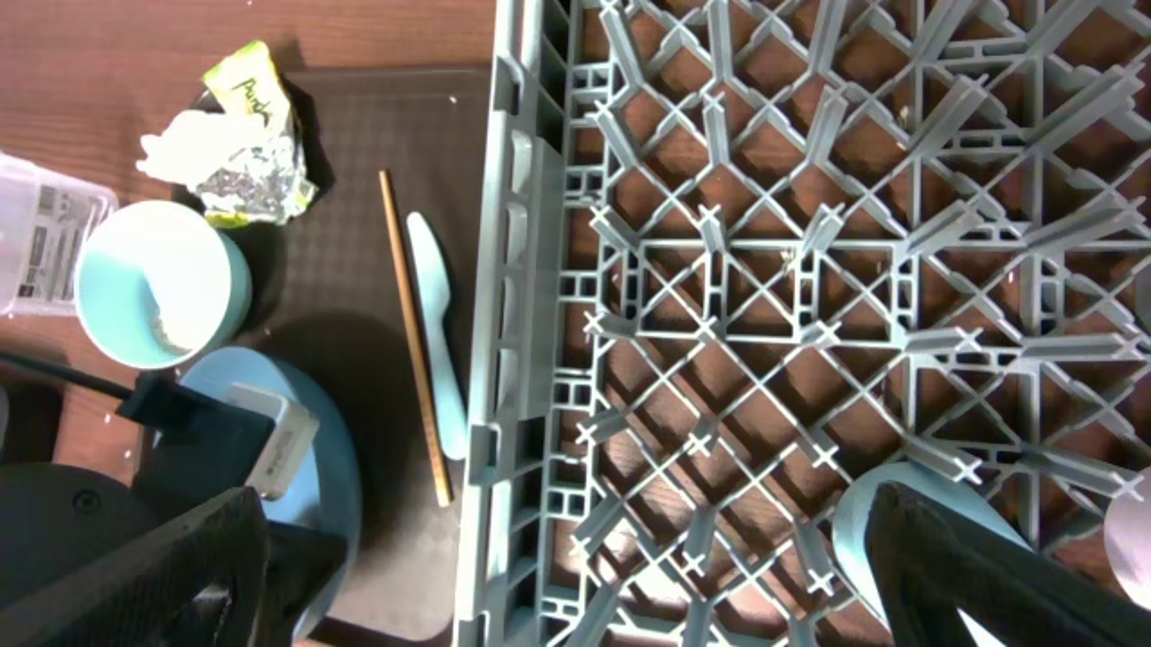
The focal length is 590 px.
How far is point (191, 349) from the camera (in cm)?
43.9
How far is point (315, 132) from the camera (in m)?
0.45
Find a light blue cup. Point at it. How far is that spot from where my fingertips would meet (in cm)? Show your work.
Where the fingertips would meet: at (568, 534), depth ~ 9.5 cm
Light blue cup: at (162, 270), depth ~ 44.2 cm
Forward = object depth - fingertip depth = 44.2 - 9.5 = 34.7 cm
Right of the fingertips ~ -31.0 cm
Down from the fingertips ~ -7.3 cm
Distance = sqrt(forward**2 + right**2 + down**2) = sqrt(34.7**2 + (-31.0)**2 + (-7.3)**2) = 47.1 cm
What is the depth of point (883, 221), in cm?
31.8
